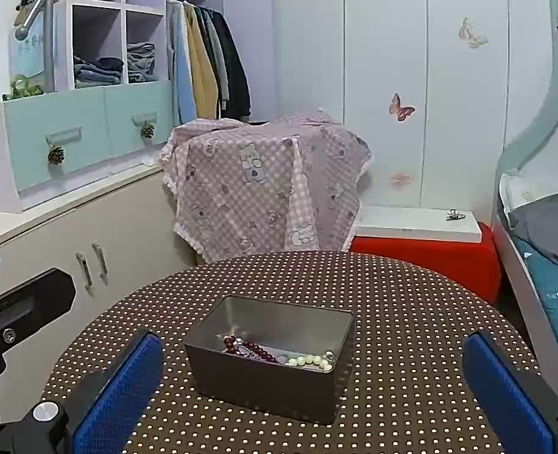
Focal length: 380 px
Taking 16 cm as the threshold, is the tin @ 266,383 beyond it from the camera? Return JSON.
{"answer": true}
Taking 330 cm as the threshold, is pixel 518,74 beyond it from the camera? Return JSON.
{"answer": false}
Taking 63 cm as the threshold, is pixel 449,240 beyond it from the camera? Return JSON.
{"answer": true}
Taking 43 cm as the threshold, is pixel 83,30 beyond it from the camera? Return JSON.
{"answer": true}
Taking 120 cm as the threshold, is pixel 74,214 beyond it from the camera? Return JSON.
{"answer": false}
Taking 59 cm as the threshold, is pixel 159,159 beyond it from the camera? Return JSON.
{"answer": true}
